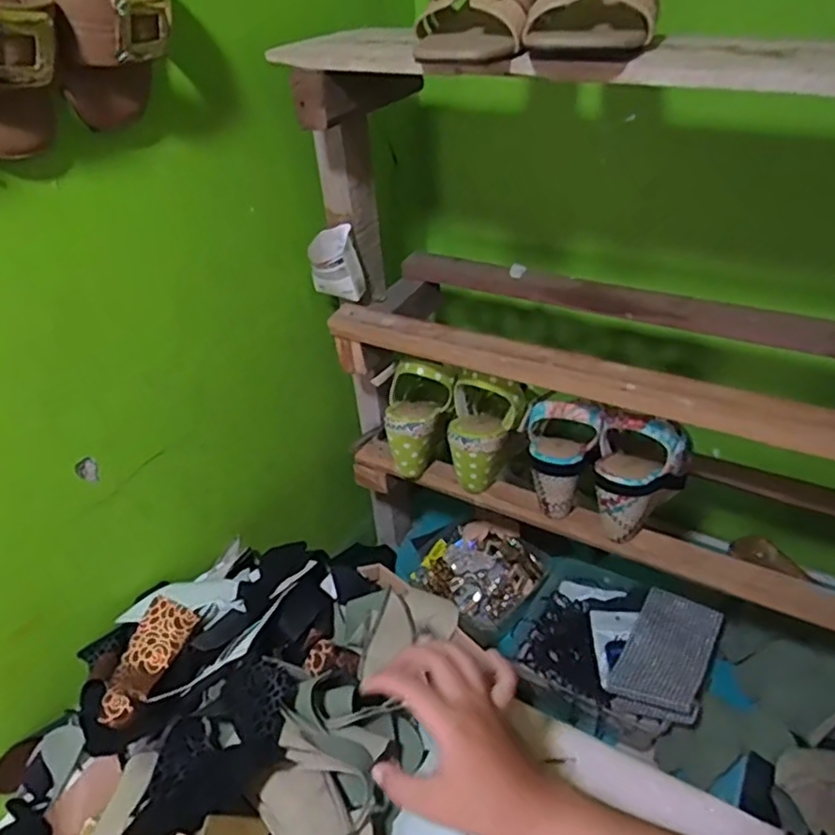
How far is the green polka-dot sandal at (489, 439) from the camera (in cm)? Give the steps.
Opposite edges: (495, 376), (466, 491)
Physical size ≈ 13.4 cm
Apparent size = √((495 − 466)² + (491 − 376)²) = 119 px
Focal length ≈ 660 px
Distance = focal length × physical size / apparent size = 660 × 13.4 / 119 = 74.3 cm
